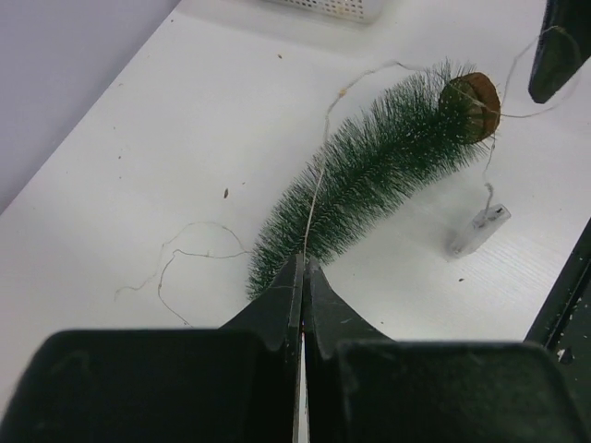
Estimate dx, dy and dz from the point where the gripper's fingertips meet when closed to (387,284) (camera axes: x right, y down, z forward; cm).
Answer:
(10.7, 5.8, 29.7)

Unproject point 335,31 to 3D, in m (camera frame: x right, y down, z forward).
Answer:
(0.055, -0.296, 0.557)

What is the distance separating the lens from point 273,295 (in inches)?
3.97

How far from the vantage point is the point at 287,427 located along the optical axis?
0.077m

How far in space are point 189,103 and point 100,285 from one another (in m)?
0.299

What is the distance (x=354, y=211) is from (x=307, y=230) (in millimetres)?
61

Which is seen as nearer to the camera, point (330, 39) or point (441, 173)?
point (441, 173)

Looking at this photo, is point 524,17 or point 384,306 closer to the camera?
point 384,306

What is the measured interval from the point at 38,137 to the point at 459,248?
626mm

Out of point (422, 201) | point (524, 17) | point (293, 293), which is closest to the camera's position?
point (293, 293)

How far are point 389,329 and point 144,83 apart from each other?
52.5cm

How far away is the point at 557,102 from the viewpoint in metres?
0.479

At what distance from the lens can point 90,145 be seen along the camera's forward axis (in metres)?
0.562

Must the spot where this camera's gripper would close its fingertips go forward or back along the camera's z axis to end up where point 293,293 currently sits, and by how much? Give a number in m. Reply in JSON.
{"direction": "back", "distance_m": 0.046}

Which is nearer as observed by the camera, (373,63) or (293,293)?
(293,293)

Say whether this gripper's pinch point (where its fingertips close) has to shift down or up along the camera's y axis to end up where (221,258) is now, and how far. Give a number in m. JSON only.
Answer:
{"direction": "down", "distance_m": 0.030}

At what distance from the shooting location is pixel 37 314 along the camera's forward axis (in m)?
0.499

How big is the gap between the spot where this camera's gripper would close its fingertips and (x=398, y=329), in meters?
0.324

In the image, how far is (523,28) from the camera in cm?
51.4

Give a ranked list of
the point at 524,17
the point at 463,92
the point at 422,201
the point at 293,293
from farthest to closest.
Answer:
the point at 524,17 → the point at 422,201 → the point at 463,92 → the point at 293,293

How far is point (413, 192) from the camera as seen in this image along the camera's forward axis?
1.536 feet

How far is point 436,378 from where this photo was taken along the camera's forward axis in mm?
31

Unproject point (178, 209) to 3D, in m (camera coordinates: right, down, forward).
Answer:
(-0.173, -0.017, 0.513)

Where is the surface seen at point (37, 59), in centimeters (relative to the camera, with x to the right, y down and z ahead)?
(-35.9, -22.2, 48.7)

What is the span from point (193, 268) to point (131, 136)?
0.239m

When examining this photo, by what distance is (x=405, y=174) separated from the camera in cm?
43.9

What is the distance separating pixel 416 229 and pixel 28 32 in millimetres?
561
